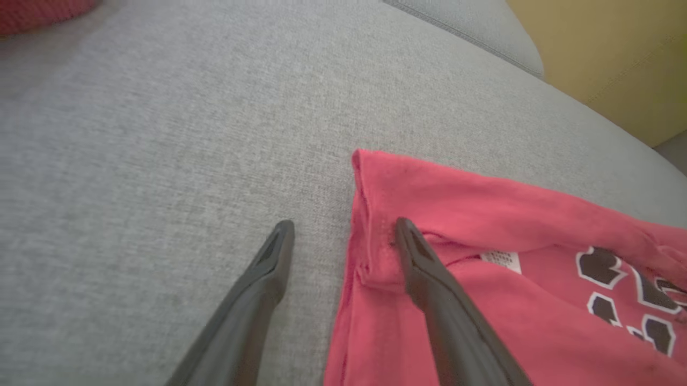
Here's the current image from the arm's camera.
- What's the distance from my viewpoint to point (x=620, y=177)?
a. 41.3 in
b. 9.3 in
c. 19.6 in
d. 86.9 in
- b. 9.3 in
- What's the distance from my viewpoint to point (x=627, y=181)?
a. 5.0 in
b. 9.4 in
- b. 9.4 in
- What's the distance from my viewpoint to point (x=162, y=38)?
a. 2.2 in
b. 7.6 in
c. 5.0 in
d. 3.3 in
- c. 5.0 in
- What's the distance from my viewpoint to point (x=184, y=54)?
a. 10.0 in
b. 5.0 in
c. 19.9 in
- b. 5.0 in
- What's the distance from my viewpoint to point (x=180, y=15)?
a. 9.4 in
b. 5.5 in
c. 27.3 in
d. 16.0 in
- b. 5.5 in
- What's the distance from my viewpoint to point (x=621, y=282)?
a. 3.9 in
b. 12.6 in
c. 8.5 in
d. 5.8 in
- d. 5.8 in
